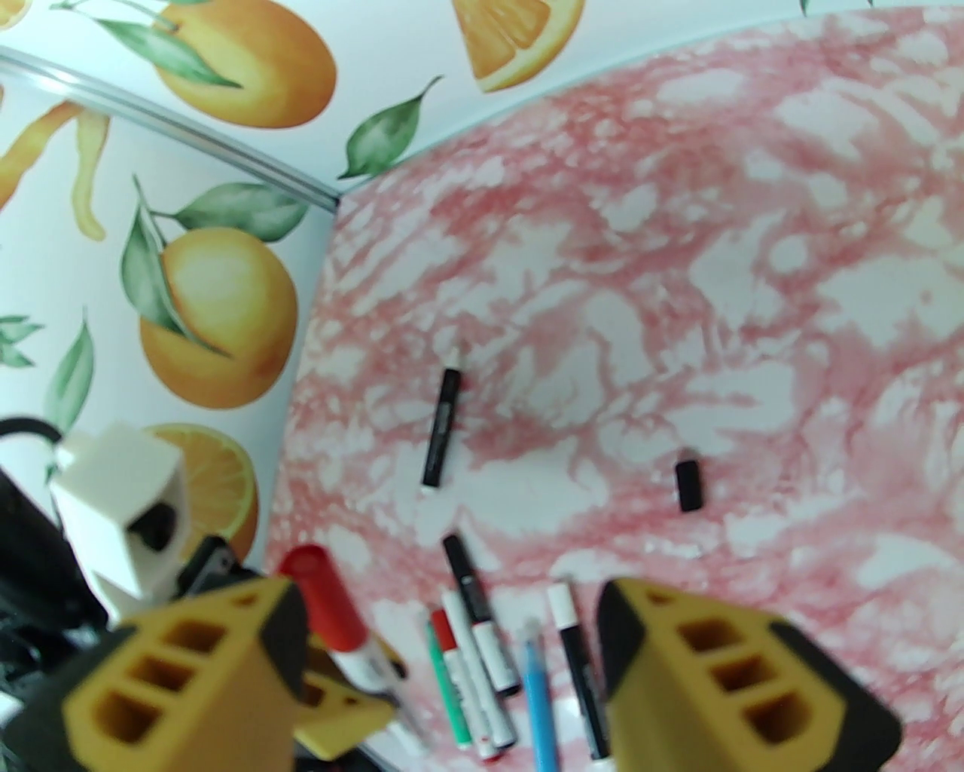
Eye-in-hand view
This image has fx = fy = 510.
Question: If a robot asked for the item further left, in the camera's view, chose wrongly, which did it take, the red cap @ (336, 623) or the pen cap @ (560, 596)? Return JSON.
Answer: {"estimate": "the pen cap"}

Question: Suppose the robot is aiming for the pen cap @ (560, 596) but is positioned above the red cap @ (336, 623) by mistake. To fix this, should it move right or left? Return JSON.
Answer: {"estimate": "right"}

